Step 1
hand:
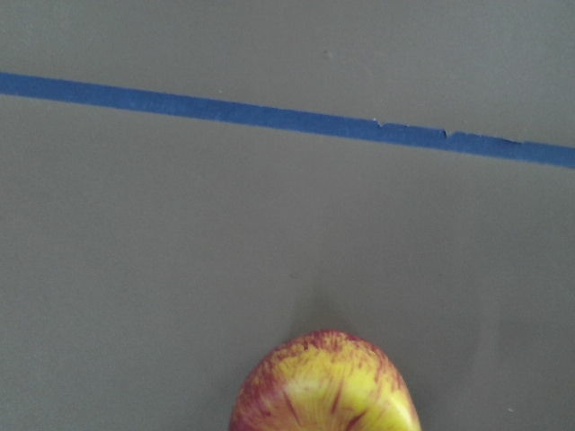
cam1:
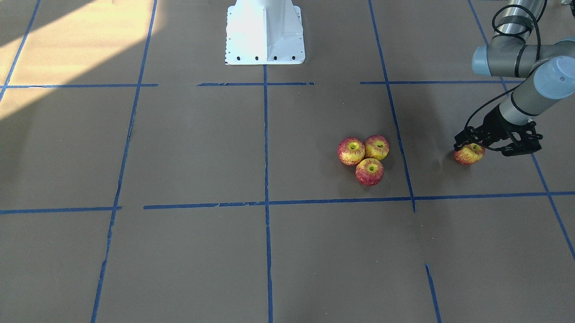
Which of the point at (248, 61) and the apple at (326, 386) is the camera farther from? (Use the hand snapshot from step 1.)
The point at (248, 61)

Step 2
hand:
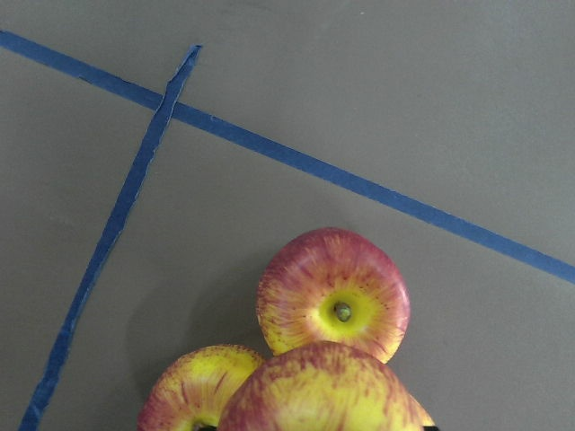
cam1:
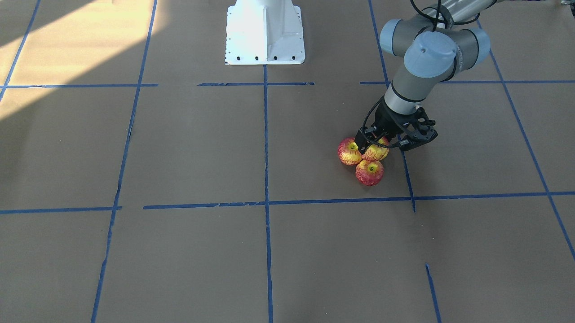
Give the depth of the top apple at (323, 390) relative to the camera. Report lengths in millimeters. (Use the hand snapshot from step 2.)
About 132 mm

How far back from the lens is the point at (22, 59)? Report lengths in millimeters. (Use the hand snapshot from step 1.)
About 185 mm

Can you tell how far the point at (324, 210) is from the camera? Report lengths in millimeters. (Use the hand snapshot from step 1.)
About 189 mm

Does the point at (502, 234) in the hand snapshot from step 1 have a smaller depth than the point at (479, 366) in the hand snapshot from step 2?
Yep

